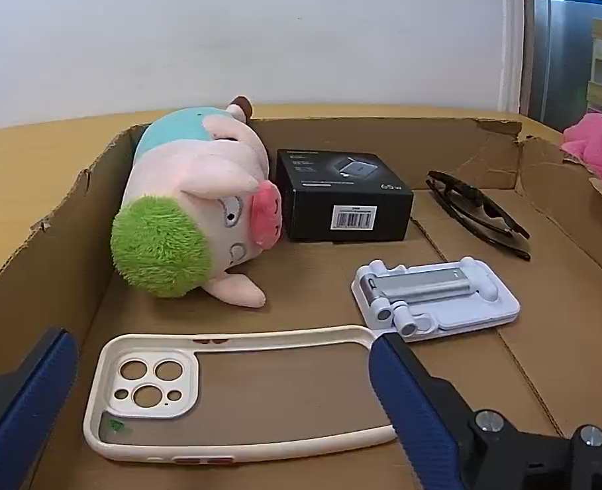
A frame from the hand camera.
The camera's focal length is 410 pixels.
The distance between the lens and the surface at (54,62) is 27.4 inches.
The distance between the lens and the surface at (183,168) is 8.7 inches.
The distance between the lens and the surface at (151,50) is 28.9 inches.
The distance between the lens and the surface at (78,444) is 5.9 inches.
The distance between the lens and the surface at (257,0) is 28.7 inches.
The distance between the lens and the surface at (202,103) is 32.1 inches.
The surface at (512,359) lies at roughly 8.6 inches from the camera.
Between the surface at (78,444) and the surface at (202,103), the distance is 30.8 inches.
